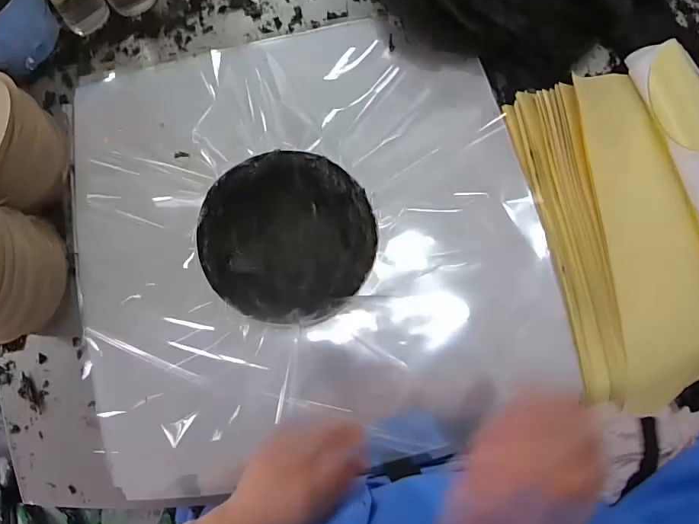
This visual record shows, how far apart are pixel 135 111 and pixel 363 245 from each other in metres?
0.326

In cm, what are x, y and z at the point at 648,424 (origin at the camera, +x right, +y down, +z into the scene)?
(22.1, 13.1, 27.9)

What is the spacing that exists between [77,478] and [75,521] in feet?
2.140

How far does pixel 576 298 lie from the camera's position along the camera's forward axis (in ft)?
1.610

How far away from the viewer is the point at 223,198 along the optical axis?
449 millimetres

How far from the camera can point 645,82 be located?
1.654 ft

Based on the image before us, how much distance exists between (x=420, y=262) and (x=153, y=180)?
30.8 cm

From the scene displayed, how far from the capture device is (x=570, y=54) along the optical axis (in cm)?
53.8

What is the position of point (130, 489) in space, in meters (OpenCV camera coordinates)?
(-0.233, 0.274, 0.448)

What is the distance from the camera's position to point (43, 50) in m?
0.507

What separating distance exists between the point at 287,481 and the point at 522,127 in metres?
0.437

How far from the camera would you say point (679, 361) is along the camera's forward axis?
0.498 metres

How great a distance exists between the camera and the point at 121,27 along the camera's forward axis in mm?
534

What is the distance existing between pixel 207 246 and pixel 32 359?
0.913 ft

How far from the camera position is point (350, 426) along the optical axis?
365 millimetres

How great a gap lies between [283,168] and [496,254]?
0.235 meters

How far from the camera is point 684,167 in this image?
1.672 ft

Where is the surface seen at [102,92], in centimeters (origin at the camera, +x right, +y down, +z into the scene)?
(-31.9, -21.2, 51.5)
